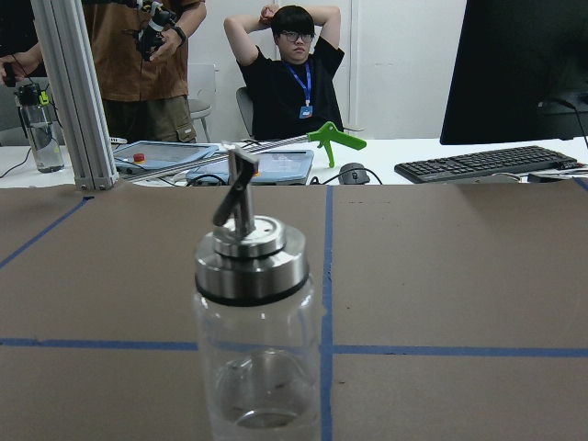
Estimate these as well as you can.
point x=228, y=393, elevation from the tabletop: 0.106 metres
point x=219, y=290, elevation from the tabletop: 0.160 metres
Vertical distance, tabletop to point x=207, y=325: 0.142 metres
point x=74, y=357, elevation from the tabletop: 0.000 metres
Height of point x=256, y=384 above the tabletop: 0.112 metres
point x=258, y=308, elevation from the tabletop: 0.152 metres
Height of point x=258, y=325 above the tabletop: 0.144 metres
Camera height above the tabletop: 0.260 metres
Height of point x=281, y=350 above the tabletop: 0.128 metres
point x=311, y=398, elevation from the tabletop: 0.091 metres
